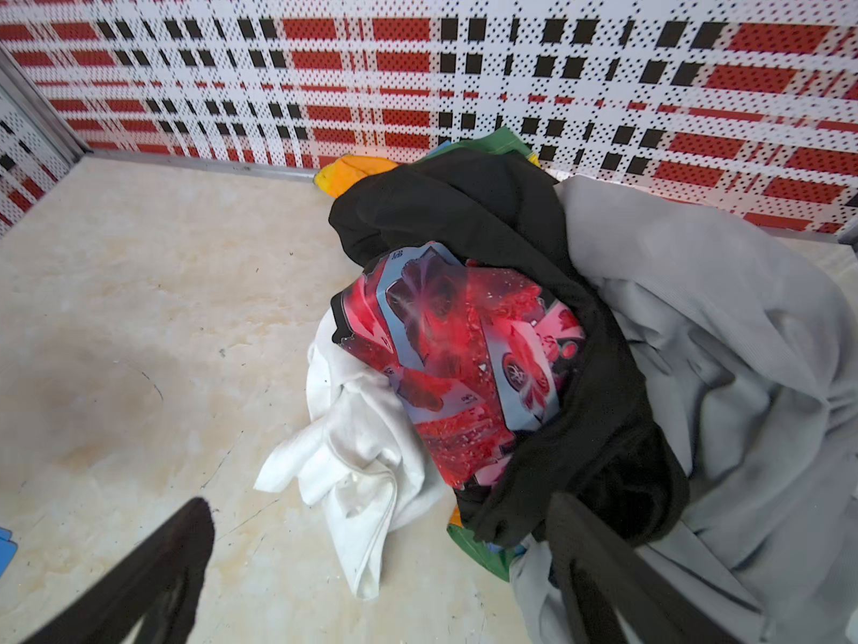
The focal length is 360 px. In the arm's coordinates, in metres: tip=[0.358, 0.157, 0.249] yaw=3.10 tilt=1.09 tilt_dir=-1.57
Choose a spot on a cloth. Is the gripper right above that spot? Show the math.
Cloth: pixel (362, 466)
Spot straight below the gripper: (406, 568)
Gap right in the image ≈ -0.028 m
Gap up in the image ≈ 0.057 m
Image right, in the arm's axes = (cos(yaw), sin(yaw)) = (cos(3.10), sin(3.10)) = (-0.999, 0.042)
Image up, in the arm's axes = (-sin(yaw), cos(yaw)) = (-0.042, -0.999)
Move = gap right * image right + gap up * image up = -0.028 * (-0.999, 0.042) + 0.057 * (-0.042, -0.999) = (0.026, -0.058) m
Goal = tip + move = (0.358, 0.157) + (0.026, -0.058) = (0.384, 0.099) m
Distance to move = sqrt(0.026^2 + (-0.058)^2) = 0.064 m
Lined up (within 0.02 m)? 0.064 >= 0.02, so no
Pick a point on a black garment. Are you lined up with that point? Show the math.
Black garment: pixel (469, 199)
Spot straight below the gripper: (406, 568)
Gap right in the image ≈ 0.062 m
Gap up in the image ≈ 0.215 m
Image right, in the arm's axes = (cos(yaw), sin(yaw)) = (cos(3.10), sin(3.10)) = (-0.999, 0.042)
Image up, in the arm's axes = (-sin(yaw), cos(yaw)) = (-0.042, -0.999)
Move = gap right * image right + gap up * image up = 0.062 * (-0.999, 0.042) + 0.215 * (-0.042, -0.999) = (-0.071, -0.212) m
Goal = tip + move = (0.358, 0.157) + (-0.071, -0.212) = (0.287, -0.055) m
Distance to move = sqrt((-0.071)^2 + (-0.212)^2) = 0.224 m
Lined up (within 0.02 m)? 0.224 >= 0.02, so no
